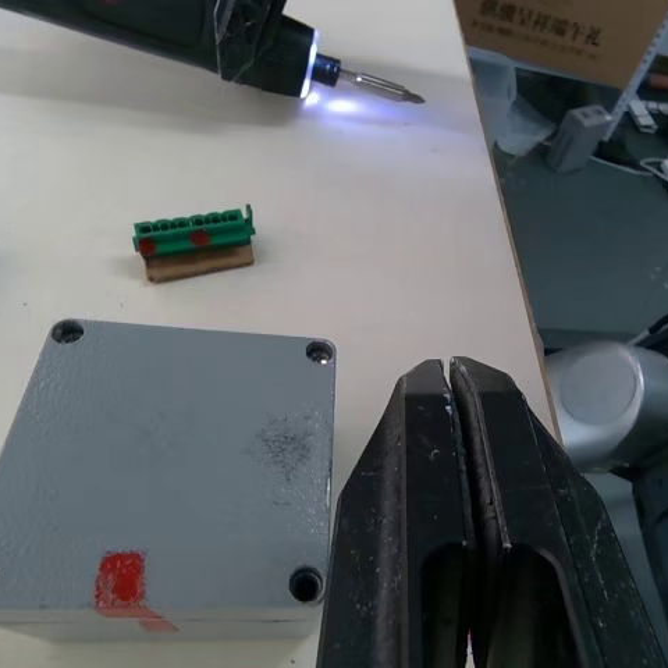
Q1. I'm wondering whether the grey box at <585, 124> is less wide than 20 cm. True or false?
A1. true

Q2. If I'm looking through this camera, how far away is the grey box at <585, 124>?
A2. about 133.2 cm

